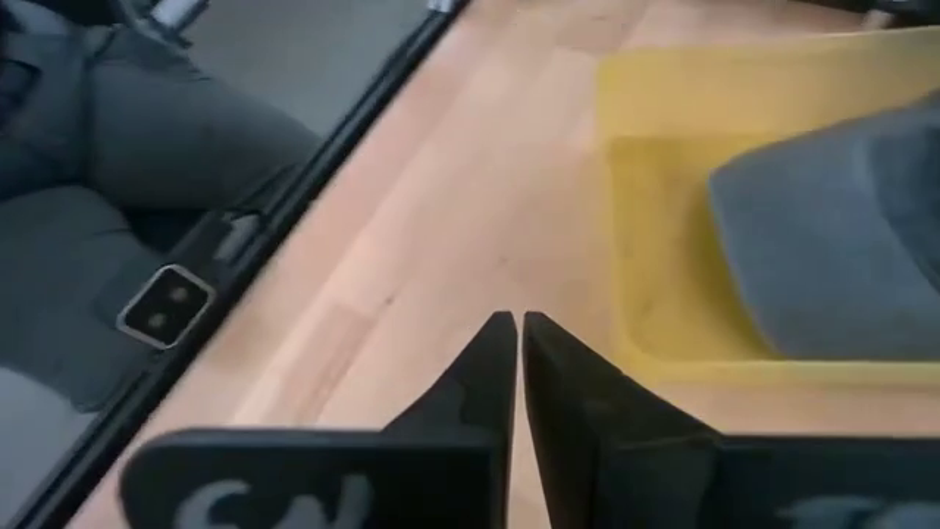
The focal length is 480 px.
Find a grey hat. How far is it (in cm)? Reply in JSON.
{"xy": [830, 234], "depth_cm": 20.8}
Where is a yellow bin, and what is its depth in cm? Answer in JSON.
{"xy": [663, 191], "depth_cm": 31.1}
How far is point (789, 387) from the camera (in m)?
0.251
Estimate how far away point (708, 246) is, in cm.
28.9
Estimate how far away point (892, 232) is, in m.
0.193
